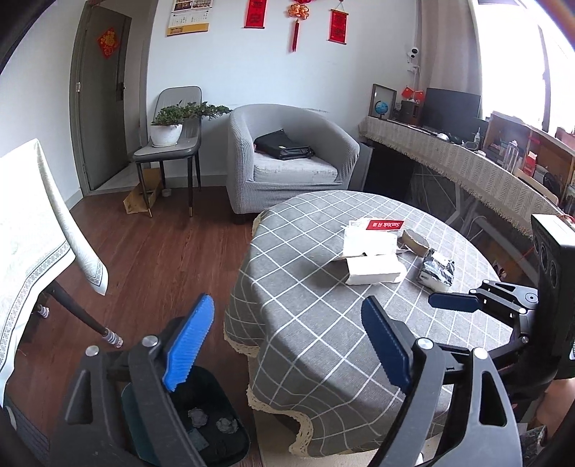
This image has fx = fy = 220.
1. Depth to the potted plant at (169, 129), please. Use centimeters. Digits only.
108.4
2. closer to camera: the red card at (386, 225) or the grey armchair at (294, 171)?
red card
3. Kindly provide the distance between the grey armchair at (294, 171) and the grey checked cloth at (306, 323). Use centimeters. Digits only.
100.1
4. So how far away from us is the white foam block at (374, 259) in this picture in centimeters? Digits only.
25.2
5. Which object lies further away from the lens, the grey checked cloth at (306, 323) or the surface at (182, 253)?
surface at (182, 253)
